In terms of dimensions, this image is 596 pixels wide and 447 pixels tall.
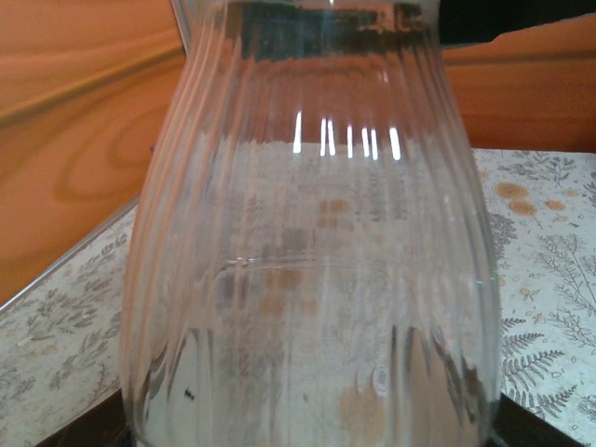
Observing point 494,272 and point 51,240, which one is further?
point 51,240

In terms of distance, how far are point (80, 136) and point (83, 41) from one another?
0.139m

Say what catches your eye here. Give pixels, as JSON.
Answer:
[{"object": "clear ribbed bottle", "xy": [307, 279]}]

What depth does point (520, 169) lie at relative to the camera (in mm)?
523

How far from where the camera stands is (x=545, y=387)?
0.276 metres

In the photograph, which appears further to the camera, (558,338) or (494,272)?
(494,272)

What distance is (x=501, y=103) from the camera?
0.579 metres

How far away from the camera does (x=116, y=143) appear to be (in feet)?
2.024

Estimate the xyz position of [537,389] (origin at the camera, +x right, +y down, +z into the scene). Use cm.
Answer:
(18.4, 12.8, 27.6)

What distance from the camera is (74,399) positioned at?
32.7 cm

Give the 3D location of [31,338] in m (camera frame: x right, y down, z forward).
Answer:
(-0.295, 0.128, 0.397)

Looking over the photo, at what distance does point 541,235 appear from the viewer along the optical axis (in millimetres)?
409

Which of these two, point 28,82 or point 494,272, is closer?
point 494,272

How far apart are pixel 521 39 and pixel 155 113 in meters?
0.619

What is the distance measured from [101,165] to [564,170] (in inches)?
27.70

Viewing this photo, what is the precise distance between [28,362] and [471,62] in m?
0.700

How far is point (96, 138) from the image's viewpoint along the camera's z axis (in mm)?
580

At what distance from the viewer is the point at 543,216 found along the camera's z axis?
1.421 ft
